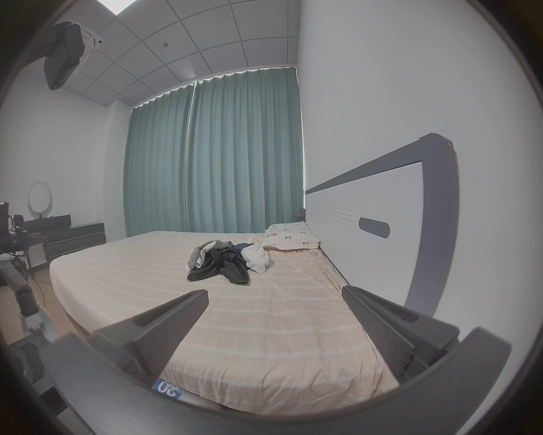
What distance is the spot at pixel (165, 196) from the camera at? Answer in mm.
2050

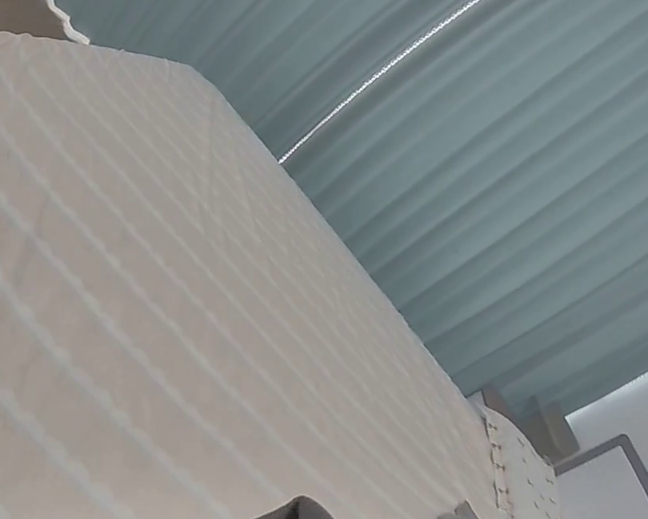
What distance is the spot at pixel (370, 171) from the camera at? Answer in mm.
1647

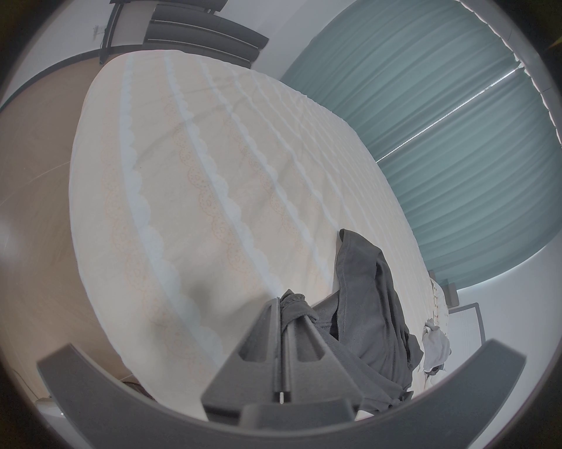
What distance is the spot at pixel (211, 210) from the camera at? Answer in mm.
131

